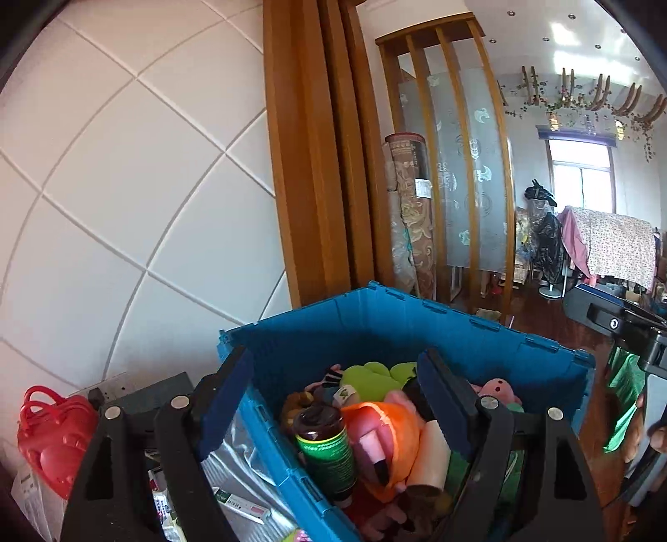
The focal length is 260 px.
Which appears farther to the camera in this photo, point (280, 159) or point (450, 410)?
point (280, 159)

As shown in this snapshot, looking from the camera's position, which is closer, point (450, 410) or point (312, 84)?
point (450, 410)

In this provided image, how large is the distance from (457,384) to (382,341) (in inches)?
22.68

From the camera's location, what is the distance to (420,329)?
526 millimetres

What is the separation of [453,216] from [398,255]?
49.6cm

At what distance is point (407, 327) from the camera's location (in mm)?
560

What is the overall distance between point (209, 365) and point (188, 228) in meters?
0.438

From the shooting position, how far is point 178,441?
0.055m

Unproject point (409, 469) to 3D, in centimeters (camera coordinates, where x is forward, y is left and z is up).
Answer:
(22.1, -8.8, -21.0)

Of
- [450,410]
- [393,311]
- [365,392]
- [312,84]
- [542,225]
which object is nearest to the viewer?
[450,410]

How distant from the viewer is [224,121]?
64.2 cm

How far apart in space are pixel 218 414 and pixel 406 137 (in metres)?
1.273

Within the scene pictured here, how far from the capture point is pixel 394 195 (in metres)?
1.121

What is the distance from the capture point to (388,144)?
1093mm

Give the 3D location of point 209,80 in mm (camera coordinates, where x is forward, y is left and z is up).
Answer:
(558, 390, 643)

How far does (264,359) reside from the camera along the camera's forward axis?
539 millimetres

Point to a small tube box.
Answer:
(242,505)

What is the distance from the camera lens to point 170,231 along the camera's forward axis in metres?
0.604

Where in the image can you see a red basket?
[54, 434]
